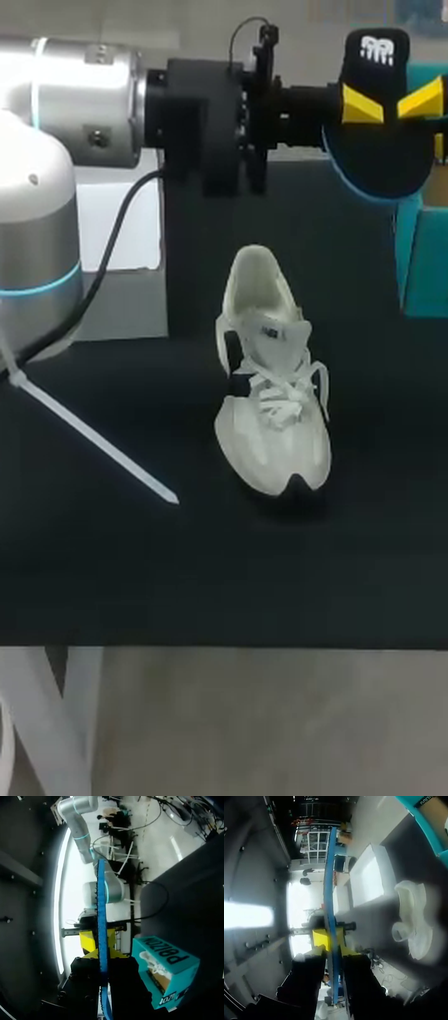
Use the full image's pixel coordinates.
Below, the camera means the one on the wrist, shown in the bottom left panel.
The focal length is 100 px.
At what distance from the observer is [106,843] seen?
3288mm

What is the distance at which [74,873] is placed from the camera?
307.5cm

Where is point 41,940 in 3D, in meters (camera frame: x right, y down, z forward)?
(-2.301, 1.063, 2.517)

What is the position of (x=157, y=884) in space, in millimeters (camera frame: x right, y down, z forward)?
(292, -156, 579)

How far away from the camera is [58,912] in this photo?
2.966 m

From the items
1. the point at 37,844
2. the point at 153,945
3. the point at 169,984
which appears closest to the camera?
the point at 169,984

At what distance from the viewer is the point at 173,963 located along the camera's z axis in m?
0.247

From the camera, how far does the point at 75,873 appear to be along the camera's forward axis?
307.9 centimetres

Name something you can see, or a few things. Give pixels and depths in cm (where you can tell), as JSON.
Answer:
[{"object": "shoebox", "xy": [166, 975], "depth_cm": 31.4}, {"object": "insole", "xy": [101, 903]}]

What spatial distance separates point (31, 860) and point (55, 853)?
115.3cm

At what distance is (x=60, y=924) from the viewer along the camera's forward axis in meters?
2.959

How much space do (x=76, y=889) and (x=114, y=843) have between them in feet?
6.985

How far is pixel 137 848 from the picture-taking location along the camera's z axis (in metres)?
2.566

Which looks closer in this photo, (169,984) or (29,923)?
(169,984)

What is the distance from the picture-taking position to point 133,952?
1.920ft

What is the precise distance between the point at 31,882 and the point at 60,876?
3.458 feet

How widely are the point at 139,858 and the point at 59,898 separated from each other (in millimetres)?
2821
